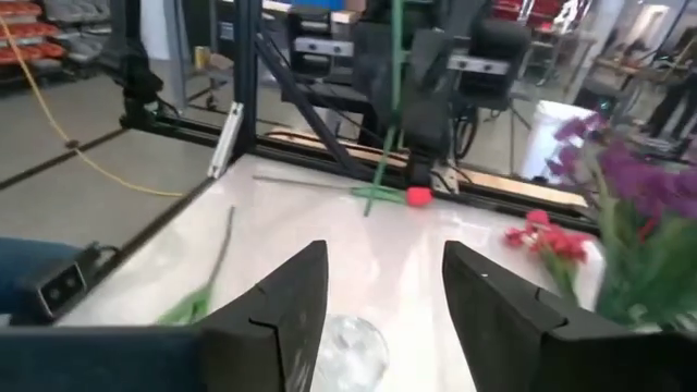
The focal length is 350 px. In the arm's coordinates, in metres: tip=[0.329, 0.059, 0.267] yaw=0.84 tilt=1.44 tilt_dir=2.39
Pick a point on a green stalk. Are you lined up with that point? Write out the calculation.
Green stalk: pixel (395, 109)
Going straight down, the gripper lands: below the image
Gap right in the image ≈ 0.019 m
Gap up in the image ≈ 0.168 m
Image right, in the arm's axes = (cos(yaw), sin(yaw)) = (cos(0.84), sin(0.84)) = (0.667, 0.745)
Image up, in the arm's axes = (-sin(yaw), cos(yaw)) = (-0.745, 0.667)
Move = gap right · image right + gap up · image up = 0.019 · (0.667, 0.745) + 0.168 · (-0.745, 0.667) = (-0.112, 0.126) m
Target = tip + move = (0.329, 0.059) + (-0.112, 0.126) = (0.217, 0.185) m
Distance to move = √((-0.112)² + 0.126²) = 0.169 m
Lined up (within 0.02 m)? 0.169 ≥ 0.02, so no
